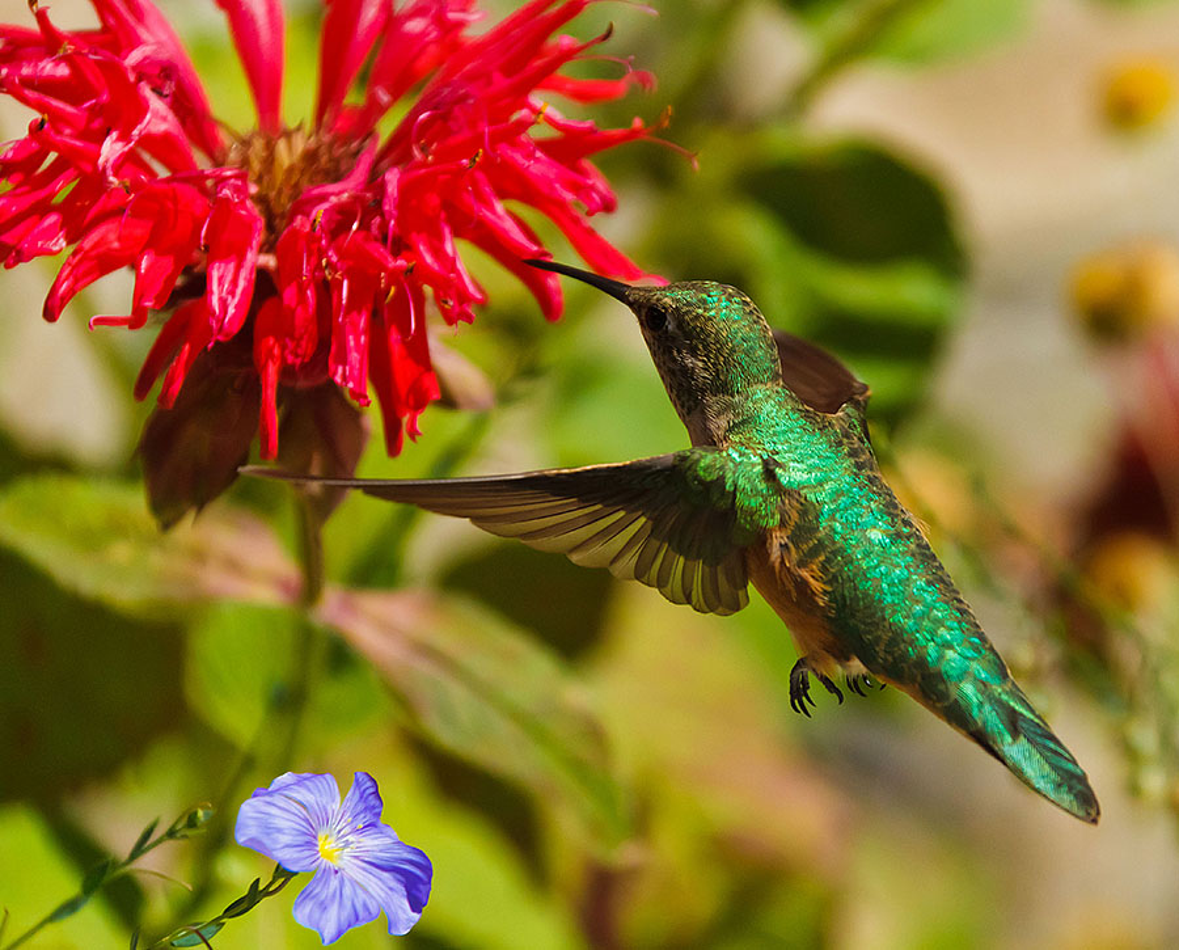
Question: Along whichever side is longest, how long is the hummingbird near 767,522 (inches)?
Answer: Approximately 3.2 inches

Question: Tell me: the green leaf near 486,699 or the hummingbird near 767,522, which is nearer the camera?
Answer: The hummingbird

Question: Can you measure the green leaf near 486,699 to the hummingbird near 767,522 (inches)?
Answer: Approximately 2.4 inches

